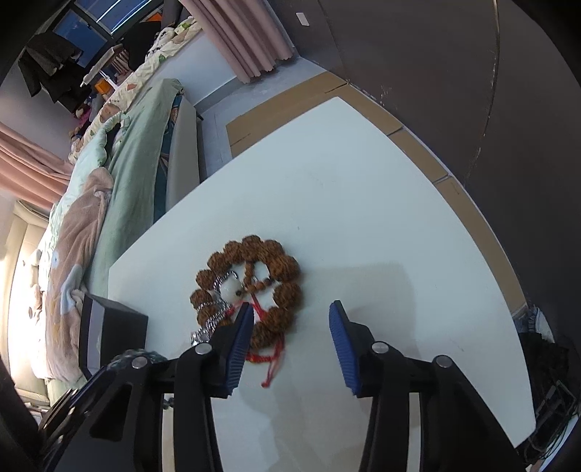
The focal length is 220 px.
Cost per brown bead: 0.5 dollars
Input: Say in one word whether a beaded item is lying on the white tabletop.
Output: Yes
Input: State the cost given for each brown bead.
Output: 0.5 dollars
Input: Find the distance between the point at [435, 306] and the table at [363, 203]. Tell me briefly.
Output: About 8.9 centimeters.
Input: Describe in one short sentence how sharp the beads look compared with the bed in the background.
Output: The beads look fairly sharp, while the bed in the background looks softer.
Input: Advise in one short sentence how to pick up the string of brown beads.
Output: Grip a bead gently and lift slowly so the strand doesn't snag or snap.
